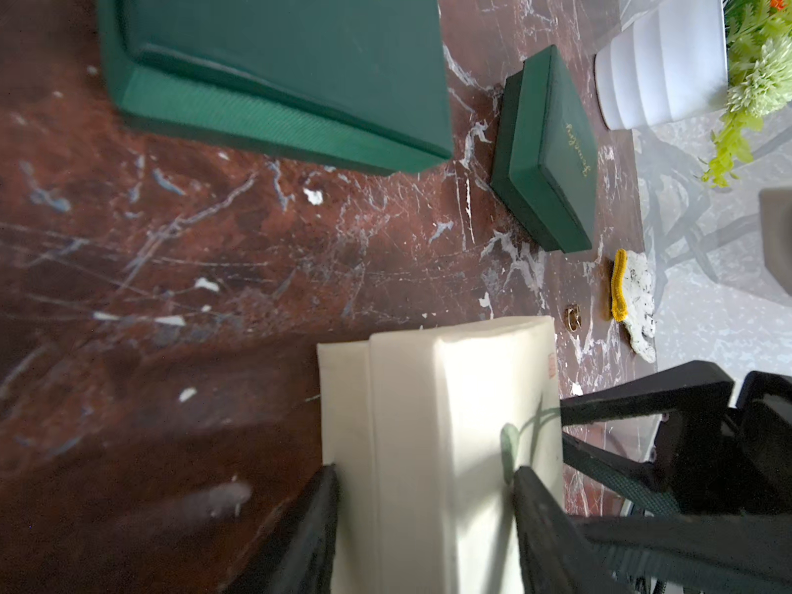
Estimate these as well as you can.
The distance from the fingertips to the smaller green box at <545, 151> is 16 cm.
The fingertips would draw even with the yellow strip at <621, 312> after a forward move of 27 cm.
To reach the yellow strip at <621, 312>, the hand has to go right.
